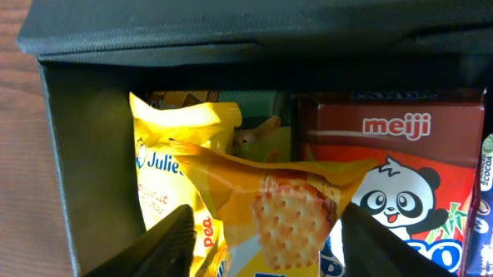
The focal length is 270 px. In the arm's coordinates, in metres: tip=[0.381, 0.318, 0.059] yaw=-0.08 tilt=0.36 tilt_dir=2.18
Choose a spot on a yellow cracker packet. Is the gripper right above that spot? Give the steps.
Yellow cracker packet: at (278, 202)
Spot straight below the gripper: (263, 225)
Gap right in the image: about 0.008 m
Gap up in the image: about 0.015 m
Image right, in the arm's axes = (cos(yaw), sin(yaw)) = (cos(-0.08), sin(-0.08)) = (0.997, -0.080)
Image up, in the arm's axes = (-sin(yaw), cos(yaw)) = (0.080, 0.997)
Move = gap right * image right + gap up * image up = 0.008 * (0.997, -0.080) + 0.015 * (0.080, 0.997) = (0.009, 0.014) m
Target = tip + move = (0.381, 0.318) + (0.009, 0.014) = (0.390, 0.332) m
Distance to move = sqrt(0.009^2 + 0.014^2) = 0.017 m
Lined up (within 0.02 m)? 0.017 < 0.02, so yes
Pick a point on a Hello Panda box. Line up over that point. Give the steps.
Hello Panda box: at (413, 128)
Spot straight below the gripper: (263, 225)
Gap right in the image: about 0.052 m
Gap up in the image: about 0.033 m
Image right, in the arm's axes = (cos(yaw), sin(yaw)) = (cos(-0.08), sin(-0.08)) = (0.997, -0.080)
Image up, in the arm's axes = (-sin(yaw), cos(yaw)) = (0.080, 0.997)
Move = gap right * image right + gap up * image up = 0.052 * (0.997, -0.080) + 0.033 * (0.080, 0.997) = (0.054, 0.029) m
Target = tip + move = (0.381, 0.318) + (0.054, 0.029) = (0.435, 0.347) m
Distance to move = sqrt(0.054^2 + 0.029^2) = 0.061 m
Lined up before the move (within 0.02 m)? 0.061 >= 0.02, so no
